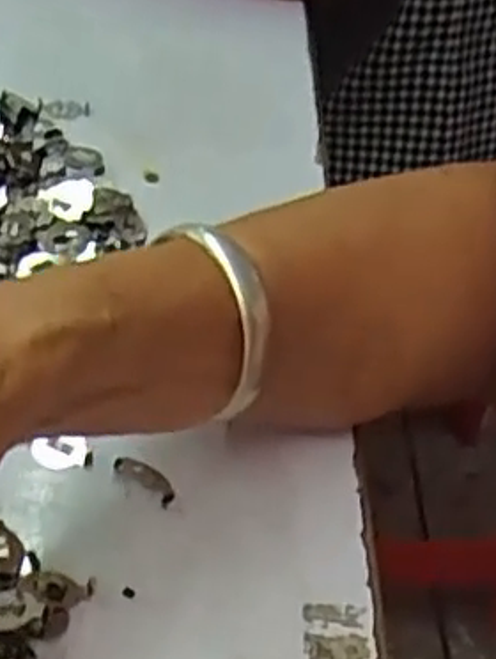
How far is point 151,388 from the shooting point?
0.905ft

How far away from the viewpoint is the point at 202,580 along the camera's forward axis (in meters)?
0.301

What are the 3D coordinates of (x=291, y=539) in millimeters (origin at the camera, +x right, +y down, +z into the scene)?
(14, 65, 316)

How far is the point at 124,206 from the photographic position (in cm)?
42.5

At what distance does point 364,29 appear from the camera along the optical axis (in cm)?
66.7

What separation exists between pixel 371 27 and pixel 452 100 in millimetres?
95

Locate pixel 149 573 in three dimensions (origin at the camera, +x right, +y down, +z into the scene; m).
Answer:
(-0.029, 0.072, 0.299)

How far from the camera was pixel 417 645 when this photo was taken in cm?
118.9

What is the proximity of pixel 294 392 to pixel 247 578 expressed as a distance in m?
0.061

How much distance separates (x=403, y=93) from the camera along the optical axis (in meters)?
0.719

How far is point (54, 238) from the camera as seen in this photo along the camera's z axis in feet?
1.311

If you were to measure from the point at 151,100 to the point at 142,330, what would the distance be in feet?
0.817

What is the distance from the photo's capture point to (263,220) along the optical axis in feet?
1.071

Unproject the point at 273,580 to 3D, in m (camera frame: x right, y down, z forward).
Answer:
(0.008, 0.075, 0.304)

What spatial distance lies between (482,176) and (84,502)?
180mm

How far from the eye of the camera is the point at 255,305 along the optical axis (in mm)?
299

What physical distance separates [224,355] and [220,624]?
78 mm

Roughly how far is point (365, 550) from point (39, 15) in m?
0.319
